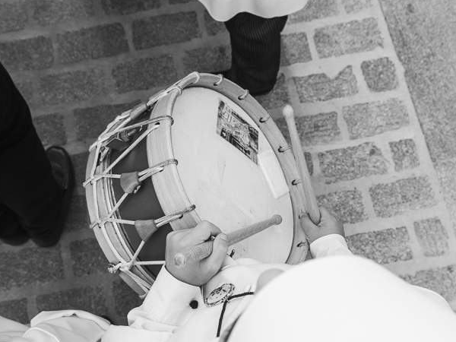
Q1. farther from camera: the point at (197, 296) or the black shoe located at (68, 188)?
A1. the black shoe located at (68, 188)

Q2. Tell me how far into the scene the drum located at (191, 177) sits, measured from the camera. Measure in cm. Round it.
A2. 130 cm

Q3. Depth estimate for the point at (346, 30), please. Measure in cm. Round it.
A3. 193 cm

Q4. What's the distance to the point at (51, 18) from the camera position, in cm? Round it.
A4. 195 cm

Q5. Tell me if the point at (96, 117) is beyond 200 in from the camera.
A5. no

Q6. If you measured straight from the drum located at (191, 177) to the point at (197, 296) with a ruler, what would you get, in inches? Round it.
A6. 8 in

